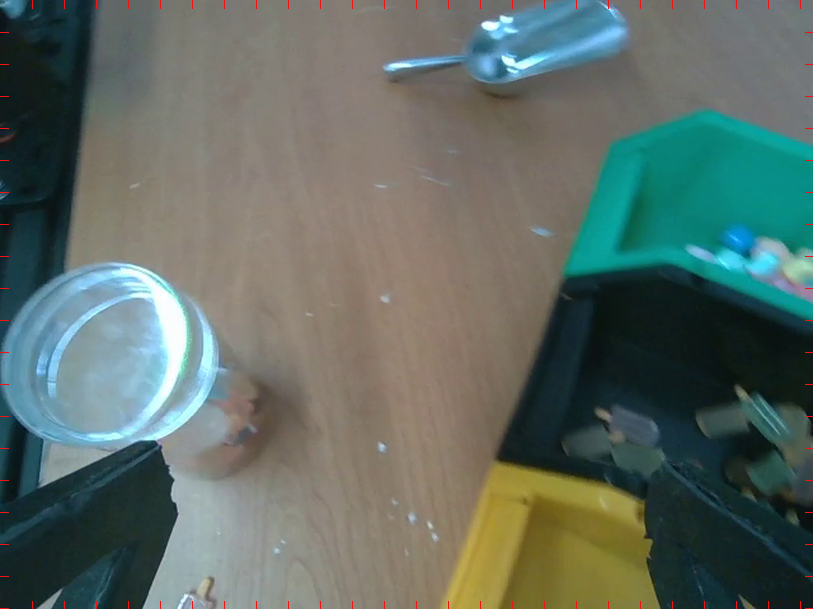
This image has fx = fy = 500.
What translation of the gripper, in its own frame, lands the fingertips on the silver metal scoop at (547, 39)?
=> 9.9 cm right, 9.0 cm up and 35.9 cm forward.
